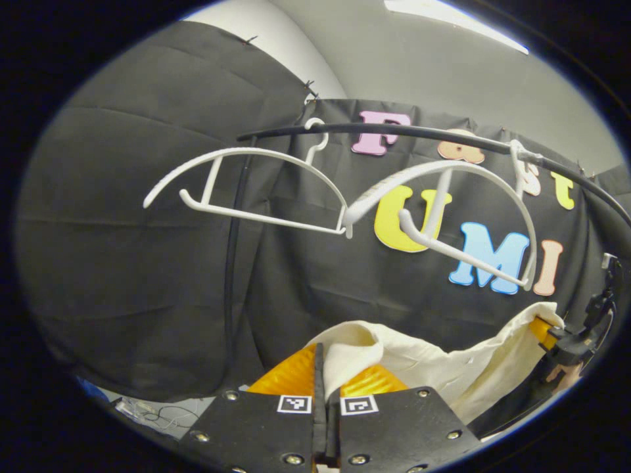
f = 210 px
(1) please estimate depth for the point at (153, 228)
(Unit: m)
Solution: roughly 0.585 m
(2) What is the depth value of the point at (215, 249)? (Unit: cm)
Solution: roughly 83.6 cm
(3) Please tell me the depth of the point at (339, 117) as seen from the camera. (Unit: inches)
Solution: roughly 42.5 in
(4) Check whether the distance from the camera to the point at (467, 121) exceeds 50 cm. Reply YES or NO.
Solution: YES
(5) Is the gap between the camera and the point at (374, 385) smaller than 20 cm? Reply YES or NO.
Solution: YES
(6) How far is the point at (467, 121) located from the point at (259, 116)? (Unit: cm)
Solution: roughly 113.0 cm
